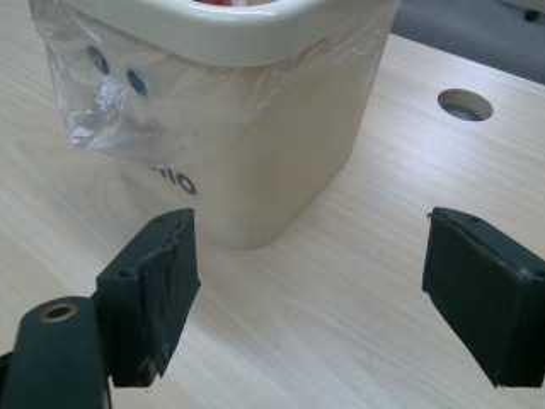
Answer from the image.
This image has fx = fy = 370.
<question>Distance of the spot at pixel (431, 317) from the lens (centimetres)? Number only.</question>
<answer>20.9</answer>
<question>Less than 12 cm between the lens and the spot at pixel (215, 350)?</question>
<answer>No</answer>
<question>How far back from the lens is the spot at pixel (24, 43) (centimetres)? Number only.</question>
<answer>37.8</answer>
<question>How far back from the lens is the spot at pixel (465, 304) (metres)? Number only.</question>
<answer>0.081</answer>
